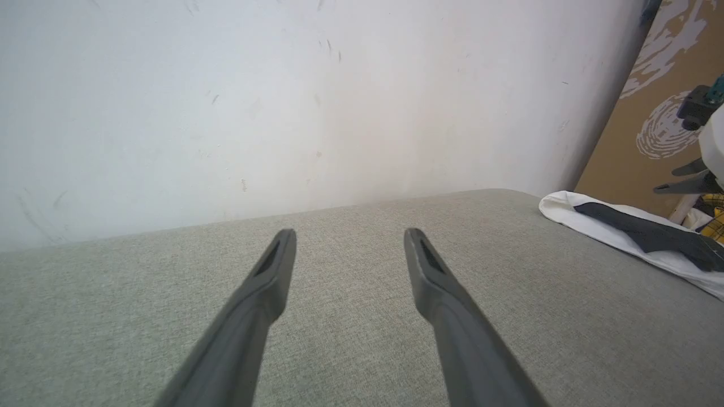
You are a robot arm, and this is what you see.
Is the spot at (641, 162) more distant from the camera than 200 centimeters? (yes/no)
No
What's the distance from my viewpoint to the white wall at (283, 113)?
42.0 centimeters, roughly.
Compute the depth of the garment at (571, 212) in camera coordinates.
Around 40.8 centimeters.
How far does the camera sit from the spot at (255, 295)?
The camera is 7.5 centimeters from the spot at (255, 295).
Report the point-to-point distance between the white wall at (283, 113) and the spot at (662, 164).
Straight line: 98.9 centimeters.
What's the distance between the spot at (641, 162) and the garment at (571, 212)?
Roughly 61.7 centimeters.
